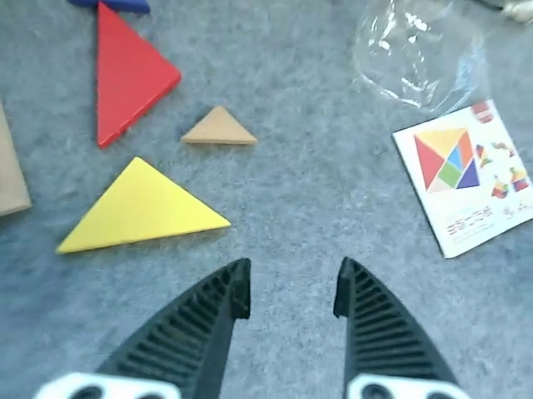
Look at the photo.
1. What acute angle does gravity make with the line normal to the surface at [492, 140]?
1°.
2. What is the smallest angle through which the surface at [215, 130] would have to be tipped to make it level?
1°.
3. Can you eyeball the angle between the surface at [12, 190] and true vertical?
56°.
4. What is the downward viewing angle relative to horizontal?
73°.
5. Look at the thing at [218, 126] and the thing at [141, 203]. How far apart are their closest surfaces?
25 mm.
